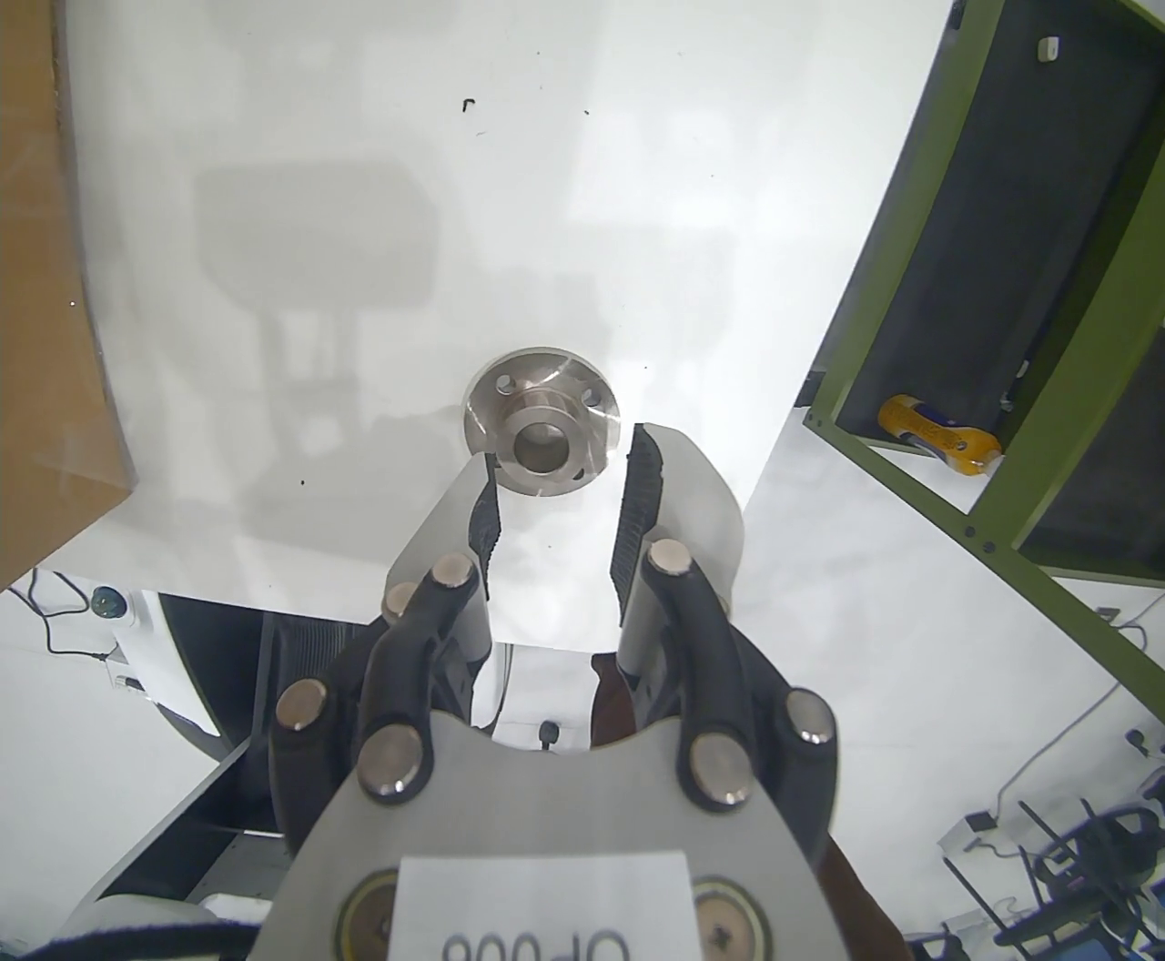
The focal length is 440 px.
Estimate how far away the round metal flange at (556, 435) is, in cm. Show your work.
True size ≈ 5.5 cm
Opposite edges: (490, 364), (595, 476)
Size in pixels = √((595 − 490)² + (476 − 364)²) = 154 px
Depth = focal length × true size ÷ size in pixels = 440 × 5.5 ÷ 154 = 15.7 cm
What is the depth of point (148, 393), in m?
0.157
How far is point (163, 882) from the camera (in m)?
0.475
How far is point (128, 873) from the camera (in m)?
0.427
